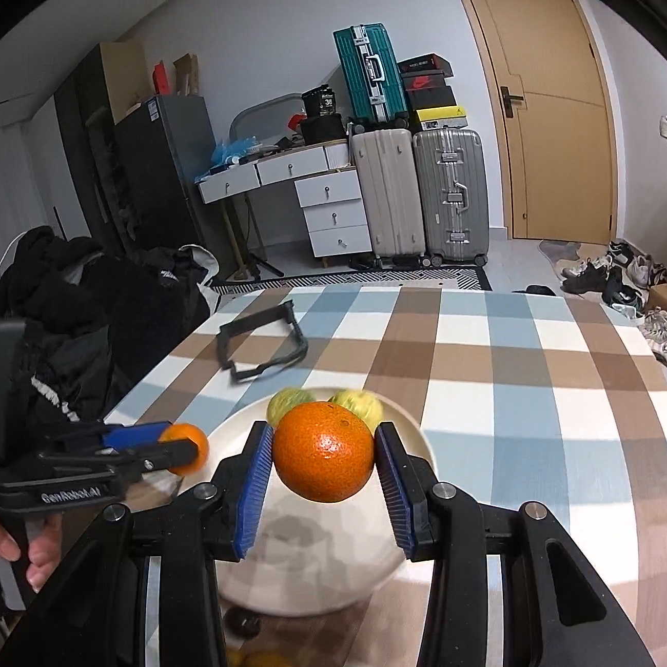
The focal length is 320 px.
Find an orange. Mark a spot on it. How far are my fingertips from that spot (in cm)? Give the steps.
Where the fingertips would meet: pixel (326, 442), depth ≈ 12.9 cm
Orange: pixel (324, 445), depth ≈ 10.1 cm
Ahead = object depth - fingertip depth = 10.1 - 12.9 = -2.8 cm
Right of the fingertips ≈ -0.1 cm
Down from the fingertips ≈ -0.7 cm
Straight-line distance = √(ahead² + right² + down²) = √((-2.8)² + (-0.1)² + (-0.7)²) = 2.9 cm
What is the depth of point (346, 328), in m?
0.412
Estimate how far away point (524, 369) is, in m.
0.277
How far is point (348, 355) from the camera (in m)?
0.364
